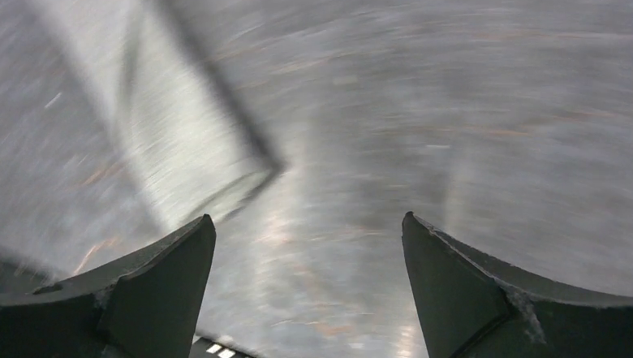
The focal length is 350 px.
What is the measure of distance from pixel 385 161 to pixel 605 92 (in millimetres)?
137

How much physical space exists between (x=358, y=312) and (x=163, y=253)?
0.624 feet

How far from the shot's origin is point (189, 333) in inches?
4.64

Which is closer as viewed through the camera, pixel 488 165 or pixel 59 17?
pixel 488 165

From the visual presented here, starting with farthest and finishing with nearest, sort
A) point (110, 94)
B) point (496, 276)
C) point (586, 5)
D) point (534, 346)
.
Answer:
point (110, 94), point (586, 5), point (496, 276), point (534, 346)

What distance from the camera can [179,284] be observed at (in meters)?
0.108

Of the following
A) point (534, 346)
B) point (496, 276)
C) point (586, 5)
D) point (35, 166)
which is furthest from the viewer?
point (35, 166)

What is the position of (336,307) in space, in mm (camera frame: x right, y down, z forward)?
(15, 96, 260)

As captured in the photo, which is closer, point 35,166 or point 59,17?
point 59,17

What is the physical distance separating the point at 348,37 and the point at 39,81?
28.7 centimetres

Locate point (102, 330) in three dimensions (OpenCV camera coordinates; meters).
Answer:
(-0.043, 0.030, 0.069)

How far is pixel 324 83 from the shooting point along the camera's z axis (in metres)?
0.254

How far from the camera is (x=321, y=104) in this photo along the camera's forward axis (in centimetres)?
25.6

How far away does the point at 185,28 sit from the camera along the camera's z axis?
279 mm

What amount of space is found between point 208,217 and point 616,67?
0.815 feet

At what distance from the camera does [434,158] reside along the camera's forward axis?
0.784 ft

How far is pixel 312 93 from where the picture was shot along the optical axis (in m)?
0.257

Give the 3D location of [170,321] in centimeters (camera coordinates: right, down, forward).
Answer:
(-4.3, 4.2, 10.2)

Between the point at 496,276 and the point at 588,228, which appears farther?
the point at 588,228

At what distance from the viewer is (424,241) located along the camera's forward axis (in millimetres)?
121

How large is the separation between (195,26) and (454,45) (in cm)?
19.5

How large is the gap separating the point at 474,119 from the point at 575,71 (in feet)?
0.208

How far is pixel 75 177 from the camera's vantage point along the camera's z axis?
31.4 cm
